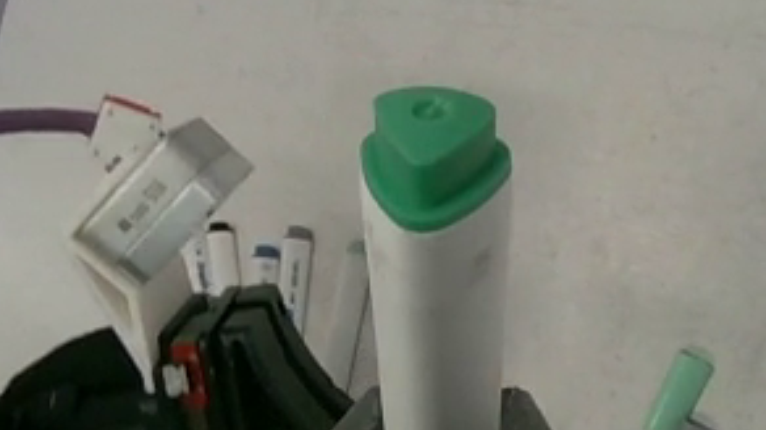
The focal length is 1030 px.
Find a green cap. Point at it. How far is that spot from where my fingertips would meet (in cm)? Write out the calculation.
Where the fingertips would meet: pixel (450, 413), depth ~ 14.9 cm
Green cap: pixel (431, 158), depth ~ 8.3 cm
Ahead = object depth - fingertip depth = 8.3 - 14.9 = -6.6 cm
Right of the fingertips ~ 0.1 cm
Down from the fingertips ~ -2.8 cm
Total distance = sqrt(ahead**2 + right**2 + down**2) = sqrt((-6.6)**2 + 0.1**2 + (-2.8)**2) = 7.2 cm
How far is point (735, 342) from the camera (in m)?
0.342
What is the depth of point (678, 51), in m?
0.374
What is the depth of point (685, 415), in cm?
34.5
